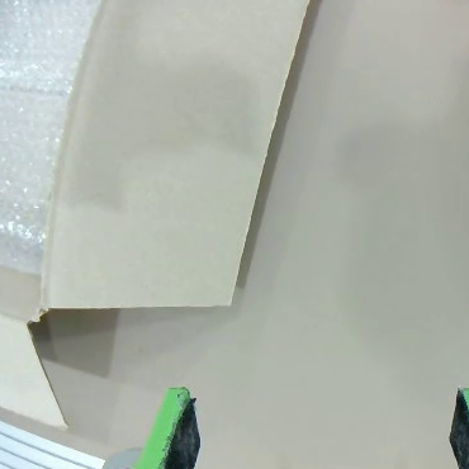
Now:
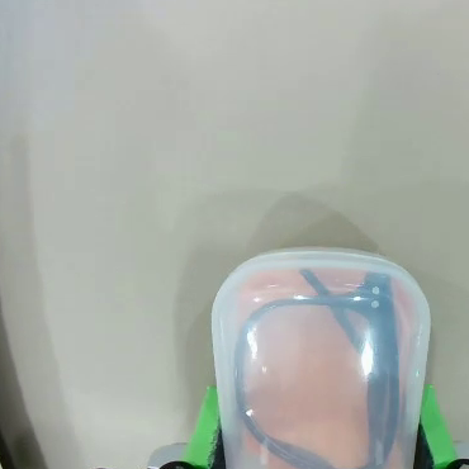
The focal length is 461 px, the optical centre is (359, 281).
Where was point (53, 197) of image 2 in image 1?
out of view
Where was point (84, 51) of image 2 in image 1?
out of view
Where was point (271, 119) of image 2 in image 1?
out of view
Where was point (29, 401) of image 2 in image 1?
[321, 10]
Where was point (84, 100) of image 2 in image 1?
out of view
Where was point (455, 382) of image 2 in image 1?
out of view
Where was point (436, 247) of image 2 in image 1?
out of view
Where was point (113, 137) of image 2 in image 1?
out of view
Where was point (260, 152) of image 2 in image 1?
out of view
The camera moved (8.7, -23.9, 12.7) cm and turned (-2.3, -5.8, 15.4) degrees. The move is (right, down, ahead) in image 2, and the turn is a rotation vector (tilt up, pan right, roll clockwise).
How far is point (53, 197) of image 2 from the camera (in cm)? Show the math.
Match in image 1: out of view, so can't triangulate
Estimated depth ~ 13.3 cm
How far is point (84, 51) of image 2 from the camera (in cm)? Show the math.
Match in image 1: out of view, so can't triangulate
Estimated depth ~ 12.1 cm
